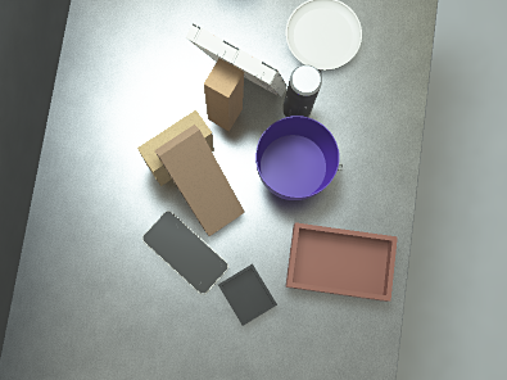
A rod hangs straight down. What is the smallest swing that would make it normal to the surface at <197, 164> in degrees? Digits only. 43
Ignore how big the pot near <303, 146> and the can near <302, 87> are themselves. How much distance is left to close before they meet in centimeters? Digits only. 1.4
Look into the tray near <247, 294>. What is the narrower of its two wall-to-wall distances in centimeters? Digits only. 6.1
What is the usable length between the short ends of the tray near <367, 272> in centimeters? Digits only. 16.4
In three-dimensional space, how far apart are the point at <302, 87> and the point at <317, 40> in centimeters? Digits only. 20.3
